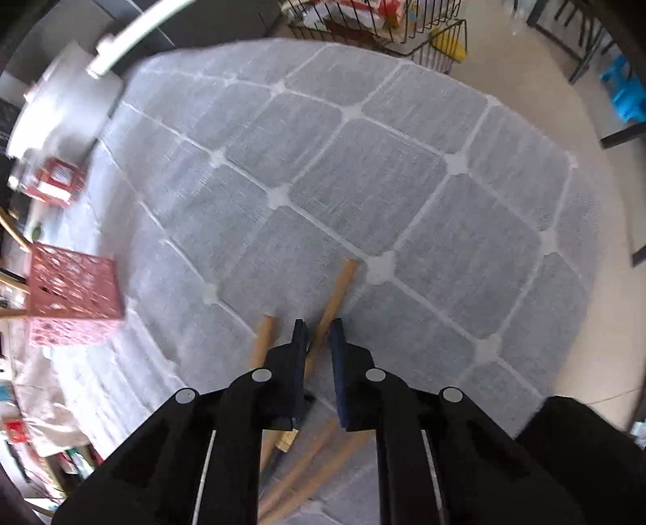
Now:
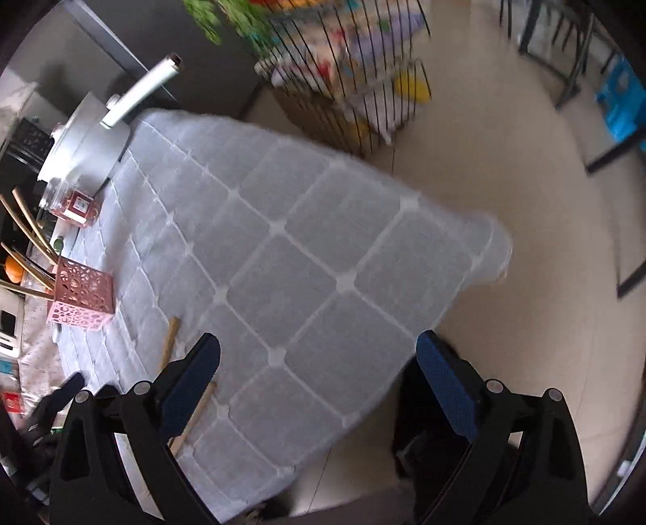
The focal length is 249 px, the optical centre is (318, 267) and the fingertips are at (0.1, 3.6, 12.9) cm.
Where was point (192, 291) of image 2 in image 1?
[304, 267]
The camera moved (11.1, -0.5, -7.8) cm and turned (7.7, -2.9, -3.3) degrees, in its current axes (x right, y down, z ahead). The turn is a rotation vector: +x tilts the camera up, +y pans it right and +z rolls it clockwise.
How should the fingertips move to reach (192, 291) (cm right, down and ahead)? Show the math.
Same point in image 1: (304, 267)
Lens distortion: too large to triangulate
Depth by eye ≈ 20.4 cm
Right of the camera ≈ -11.4 cm
Down from the camera ≈ 2.2 cm
From the fingertips = (right, down, depth) − fingertips = (-11.4, 2.2, 20.4) − (0.1, 3.6, 12.9) = (-11.5, -1.4, 7.5) cm
Would closing now pinch that exact spot? no
